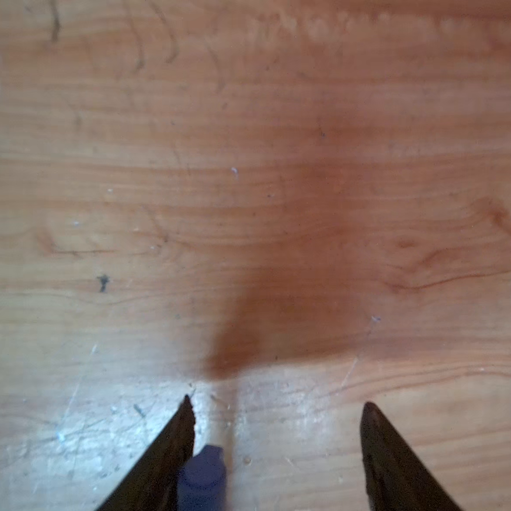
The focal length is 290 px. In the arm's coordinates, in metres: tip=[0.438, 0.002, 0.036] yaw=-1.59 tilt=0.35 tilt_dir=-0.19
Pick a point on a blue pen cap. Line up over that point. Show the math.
Blue pen cap: at (201, 479)
Where the gripper would land: (271, 386)
Offset right in the picture ≈ -0.019 m
Offset up in the picture ≈ 0.000 m
Picture right, in the arm's axes = (cos(yaw), sin(yaw)) = (cos(-1.59), sin(-1.59)) = (-0.019, -1.000)
Picture up, in the arm's axes = (-sin(yaw), cos(yaw)) = (1.000, -0.019)
Move = offset right * picture right + offset up * picture up = -0.019 * (-0.019, -1.000) + 0.000 * (1.000, -0.019) = (0.000, 0.019) m
Target = tip + move = (0.438, 0.002) + (0.000, 0.019) = (0.438, 0.021) m
Distance to move = sqrt(0.000^2 + 0.019^2) = 0.019 m
Already lined up (within 0.02 m)? 0.019 < 0.02, so yes
